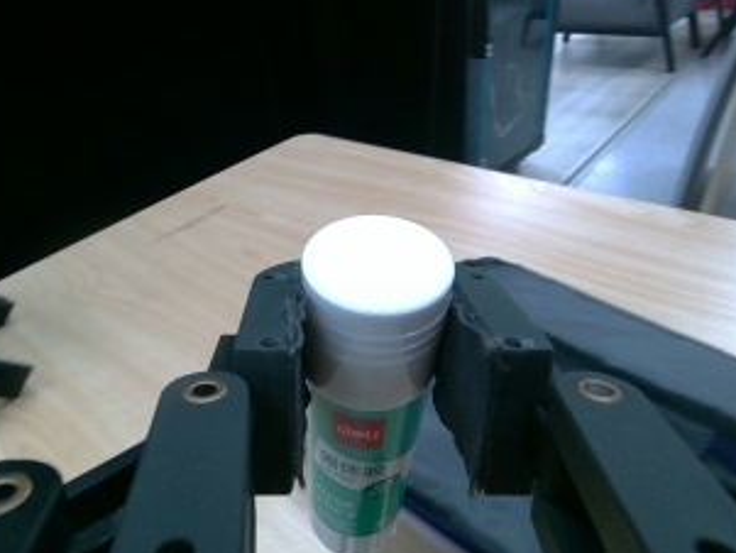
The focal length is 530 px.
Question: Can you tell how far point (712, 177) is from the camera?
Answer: 153.4 cm

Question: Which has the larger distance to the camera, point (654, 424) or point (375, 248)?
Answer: Point (375, 248)

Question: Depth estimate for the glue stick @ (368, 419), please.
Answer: 9.6 cm

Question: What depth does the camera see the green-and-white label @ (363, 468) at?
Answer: 11.0 cm

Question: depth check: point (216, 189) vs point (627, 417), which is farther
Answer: Point (216, 189)

